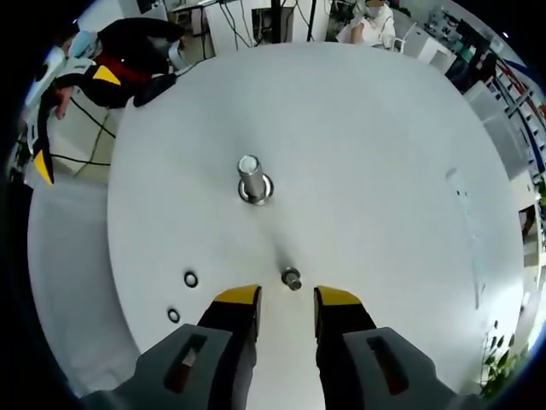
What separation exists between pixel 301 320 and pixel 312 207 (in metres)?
0.125

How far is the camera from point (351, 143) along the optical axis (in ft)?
0.733

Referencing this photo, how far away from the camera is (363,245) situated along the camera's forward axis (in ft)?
0.613

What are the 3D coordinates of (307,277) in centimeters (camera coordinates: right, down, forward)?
(2.9, 7.2, 17.8)

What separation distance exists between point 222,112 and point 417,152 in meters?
0.320

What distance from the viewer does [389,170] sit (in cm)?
21.3

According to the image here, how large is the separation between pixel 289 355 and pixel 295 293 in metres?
0.079

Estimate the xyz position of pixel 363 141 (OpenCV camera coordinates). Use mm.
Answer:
(118, -95, 225)

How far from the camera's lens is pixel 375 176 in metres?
0.210

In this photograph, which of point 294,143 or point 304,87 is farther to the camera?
point 304,87

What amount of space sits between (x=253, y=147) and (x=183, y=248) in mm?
150

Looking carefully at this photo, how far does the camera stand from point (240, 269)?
18.0 centimetres

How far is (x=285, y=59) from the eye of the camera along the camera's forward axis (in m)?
0.284

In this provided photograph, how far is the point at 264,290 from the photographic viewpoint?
0.174 m

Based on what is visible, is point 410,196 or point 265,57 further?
point 265,57

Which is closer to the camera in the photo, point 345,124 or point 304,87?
point 345,124

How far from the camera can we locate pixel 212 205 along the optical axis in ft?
0.652
